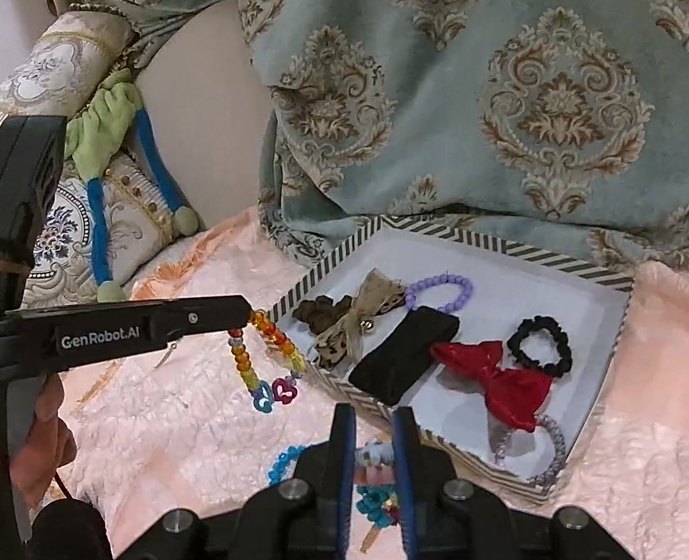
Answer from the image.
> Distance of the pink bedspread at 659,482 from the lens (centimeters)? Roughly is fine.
It's about 17 cm away.
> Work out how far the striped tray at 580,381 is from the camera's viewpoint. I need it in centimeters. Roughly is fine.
I'd say 26 cm.
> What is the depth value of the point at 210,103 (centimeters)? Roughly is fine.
That's 69 cm.
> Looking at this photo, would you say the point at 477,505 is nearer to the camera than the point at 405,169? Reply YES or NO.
YES
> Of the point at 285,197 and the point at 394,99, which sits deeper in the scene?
The point at 285,197 is the more distant one.
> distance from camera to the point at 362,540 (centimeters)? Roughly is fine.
That's 21 cm.
